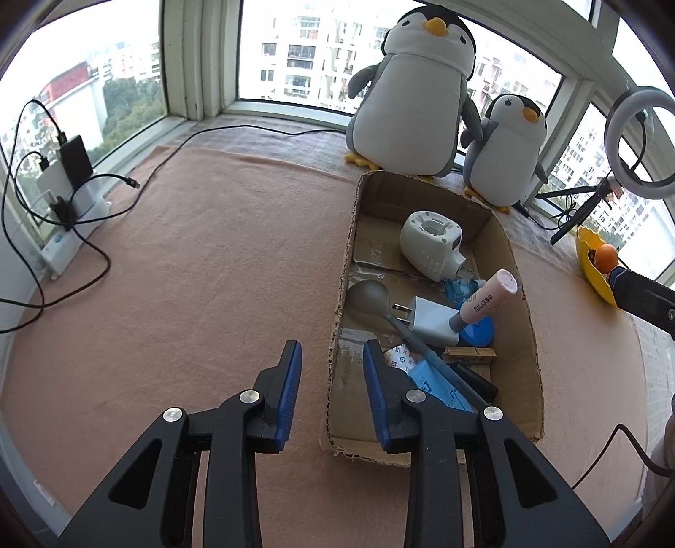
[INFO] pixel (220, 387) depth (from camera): 17.4 centimetres.
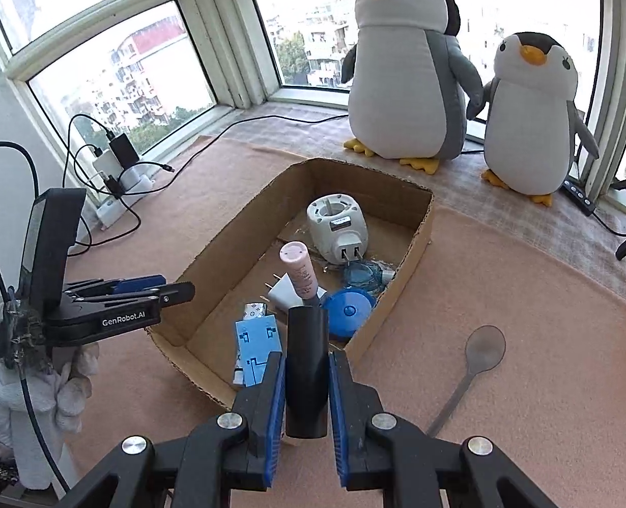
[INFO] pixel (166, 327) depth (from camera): 27.1 centimetres.
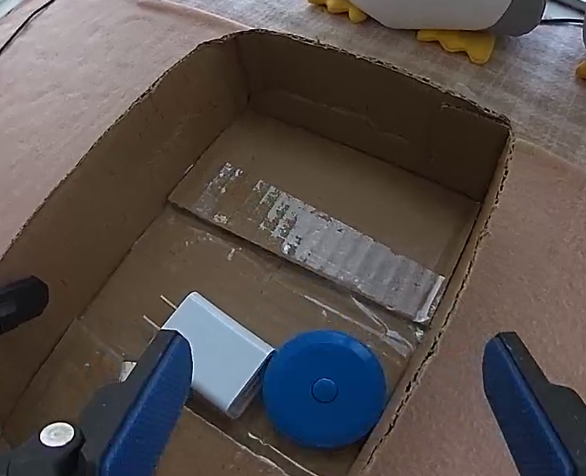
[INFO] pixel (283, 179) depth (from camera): 26.4 centimetres.
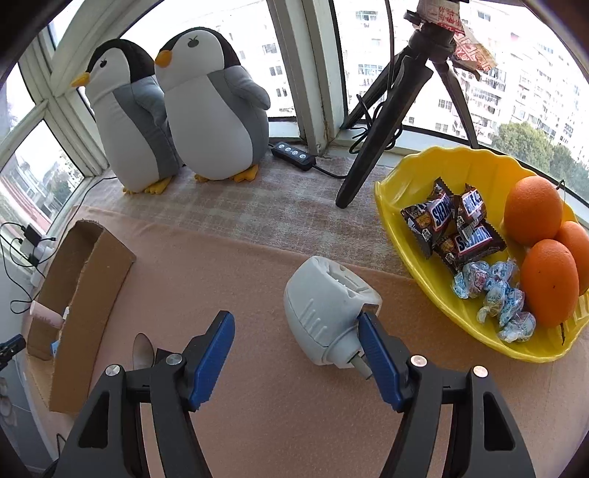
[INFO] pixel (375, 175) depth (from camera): 24.2 centimetres.
